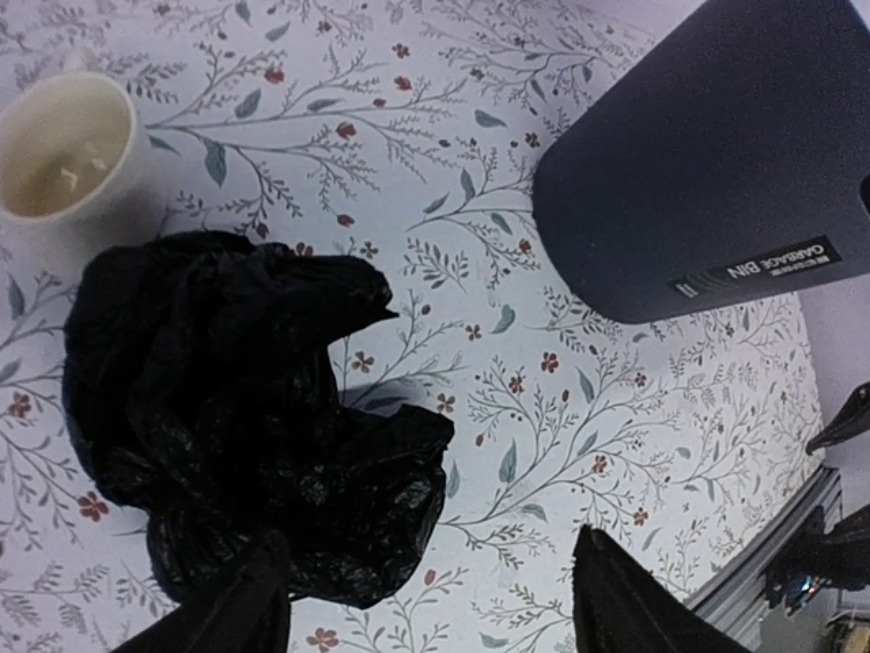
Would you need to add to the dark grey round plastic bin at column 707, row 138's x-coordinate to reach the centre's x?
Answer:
No.
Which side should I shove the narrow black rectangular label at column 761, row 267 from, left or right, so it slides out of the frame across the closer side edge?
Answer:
Left.
